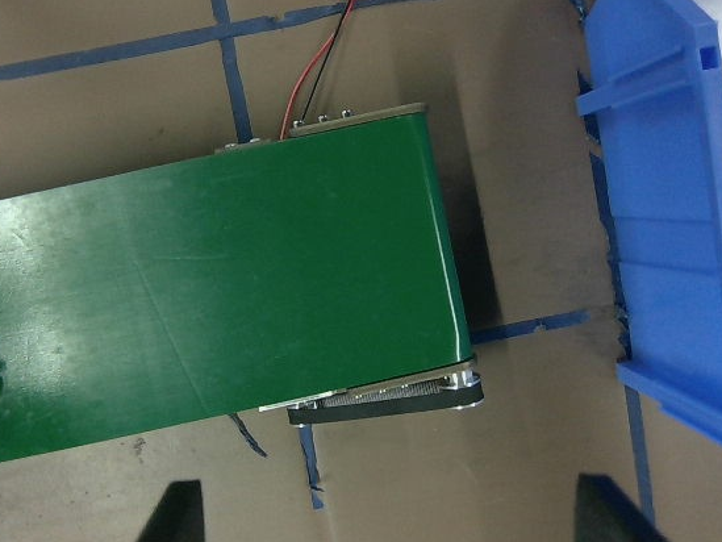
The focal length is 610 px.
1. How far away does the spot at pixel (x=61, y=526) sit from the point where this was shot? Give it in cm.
43.1
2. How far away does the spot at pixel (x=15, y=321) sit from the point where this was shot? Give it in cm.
34.6
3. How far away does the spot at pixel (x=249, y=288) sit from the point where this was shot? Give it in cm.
35.5
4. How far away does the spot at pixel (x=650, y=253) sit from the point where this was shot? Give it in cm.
39.4
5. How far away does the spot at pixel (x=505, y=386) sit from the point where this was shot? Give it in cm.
44.6
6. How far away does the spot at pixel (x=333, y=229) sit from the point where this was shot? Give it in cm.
35.5
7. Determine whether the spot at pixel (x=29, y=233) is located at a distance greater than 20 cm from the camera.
Yes.
